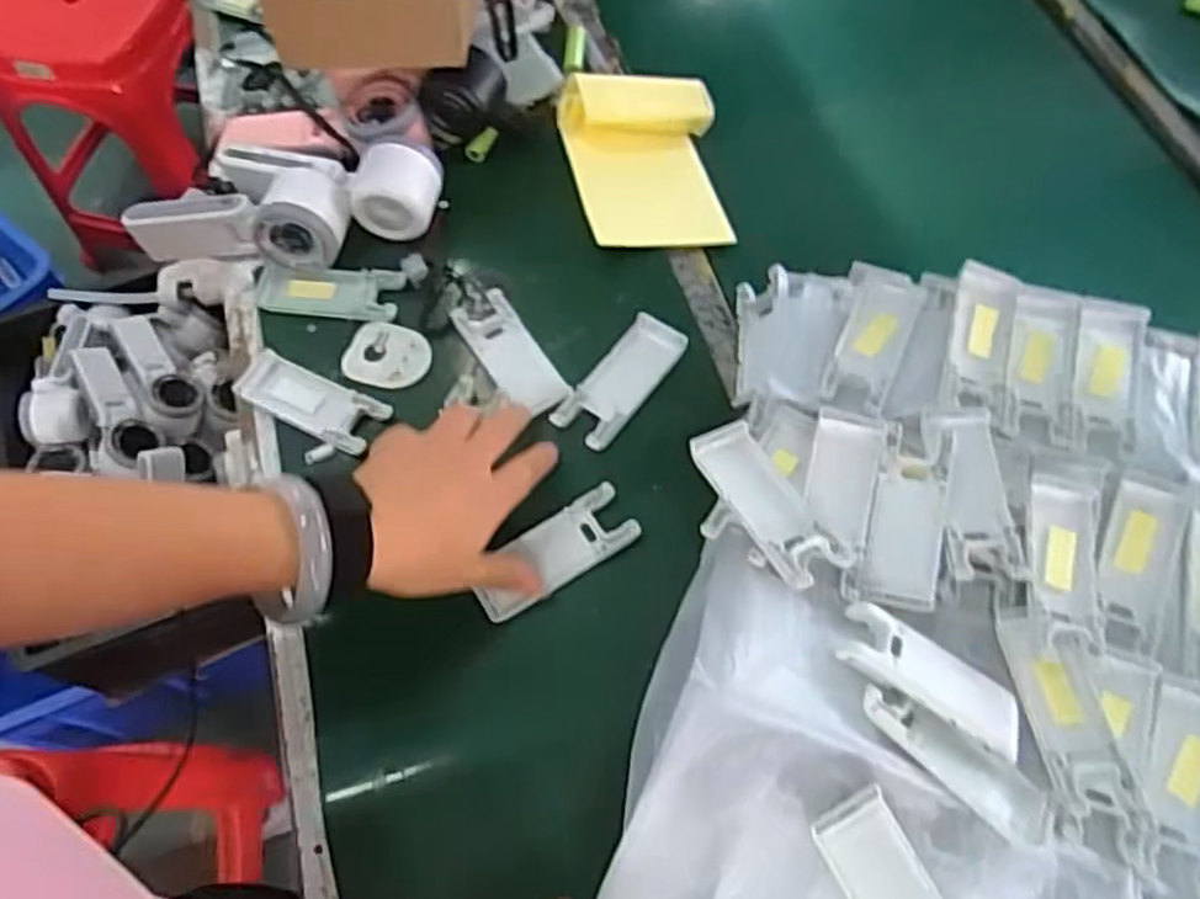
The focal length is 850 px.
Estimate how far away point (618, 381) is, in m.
0.562
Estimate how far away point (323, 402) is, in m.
0.570
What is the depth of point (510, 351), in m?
0.573
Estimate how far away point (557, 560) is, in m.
0.514
